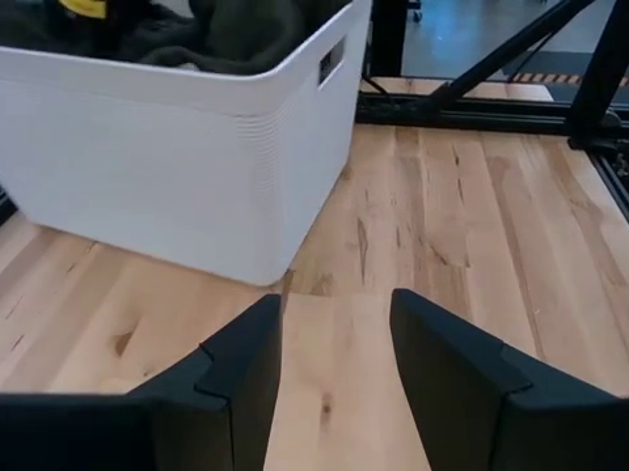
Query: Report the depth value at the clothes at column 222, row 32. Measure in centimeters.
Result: The depth of the clothes at column 222, row 32 is 35.3 cm.
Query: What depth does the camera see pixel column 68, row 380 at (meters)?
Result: From the lens, pixel column 68, row 380 is about 0.346 m away.
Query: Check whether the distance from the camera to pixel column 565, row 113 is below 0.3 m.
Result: No
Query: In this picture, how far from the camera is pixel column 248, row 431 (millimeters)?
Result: Measured from the camera, pixel column 248, row 431 is 67 mm away.
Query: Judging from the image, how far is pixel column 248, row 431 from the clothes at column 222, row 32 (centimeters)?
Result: A string stretched from pixel column 248, row 431 to the clothes at column 222, row 32 would measure 35.7 cm.
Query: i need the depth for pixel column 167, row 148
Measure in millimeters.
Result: In this image, the depth of pixel column 167, row 148 is roughly 319 mm.
